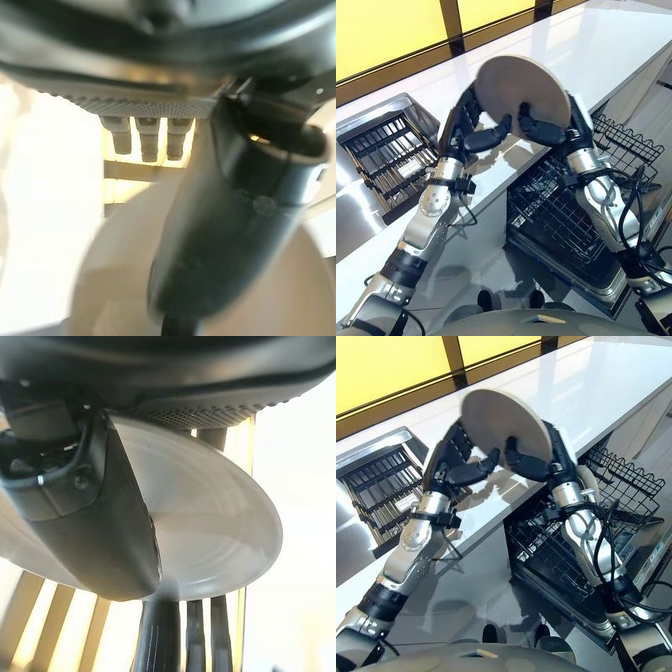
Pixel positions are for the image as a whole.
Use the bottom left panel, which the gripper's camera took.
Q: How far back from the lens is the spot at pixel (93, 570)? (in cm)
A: About 7.4 cm.
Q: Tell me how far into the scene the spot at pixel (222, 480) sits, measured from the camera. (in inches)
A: About 3.9 in.
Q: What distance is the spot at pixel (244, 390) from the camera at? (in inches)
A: About 2.3 in.
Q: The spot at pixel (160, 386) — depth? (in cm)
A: About 5.5 cm.
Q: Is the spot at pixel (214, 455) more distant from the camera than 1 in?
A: Yes.
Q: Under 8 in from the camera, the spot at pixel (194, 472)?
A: Yes.
